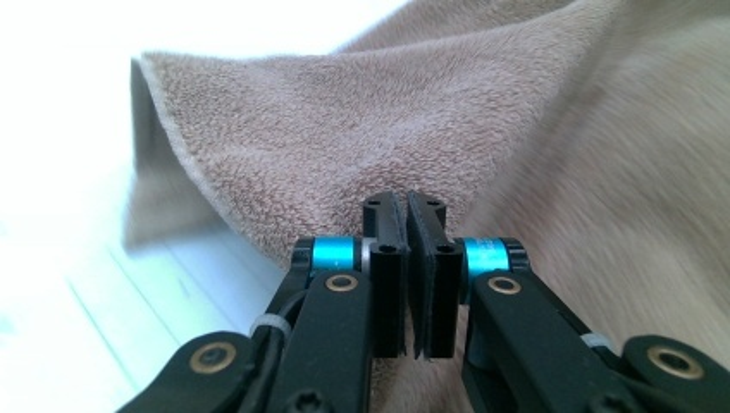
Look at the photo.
- the surface at [142, 18] camera range: 27 centimetres
- foreground pick, the surface at [86, 164] vs the surface at [260, 40]: the surface at [86, 164]
- the surface at [482, 303] to the surface at [142, 18] straight line: 32 centimetres
- distance camera to the surface at [97, 338]: 15 centimetres
- the surface at [129, 198] distance from lens: 19 centimetres
- estimated depth of the surface at [159, 40]: 26 centimetres
- the surface at [482, 303] z-depth: 7 centimetres
